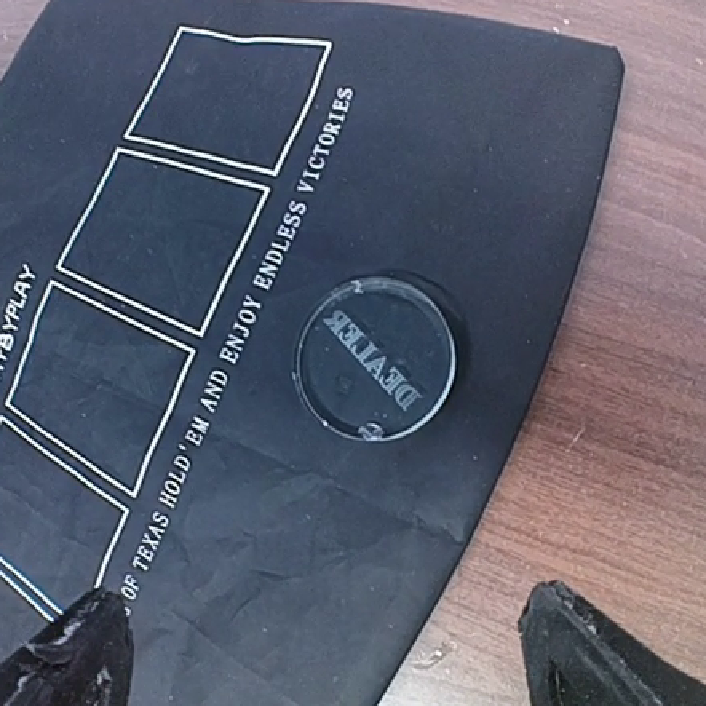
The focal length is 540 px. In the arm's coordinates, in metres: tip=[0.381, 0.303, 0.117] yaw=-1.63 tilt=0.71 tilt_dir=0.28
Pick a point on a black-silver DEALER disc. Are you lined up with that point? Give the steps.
Black-silver DEALER disc: at (374, 358)
Where the gripper would land, going straight down: (400, 549)
Offset right in the image ≈ -0.006 m
Offset up in the image ≈ 0.070 m
Image right, in the arm's axes = (cos(yaw), sin(yaw)) = (cos(-1.63), sin(-1.63)) = (-0.059, -0.998)
Image up, in the arm's axes = (-sin(yaw), cos(yaw)) = (0.998, -0.059)
Move = offset right · image right + offset up · image up = -0.006 · (-0.059, -0.998) + 0.070 · (0.998, -0.059) = (0.070, 0.002) m
Target = tip + move = (0.381, 0.303) + (0.070, 0.002) = (0.451, 0.305) m
Distance to move = √(0.070² + 0.002²) = 0.070 m
Lined up (within 0.02 m)? 0.070 ≥ 0.02, so no
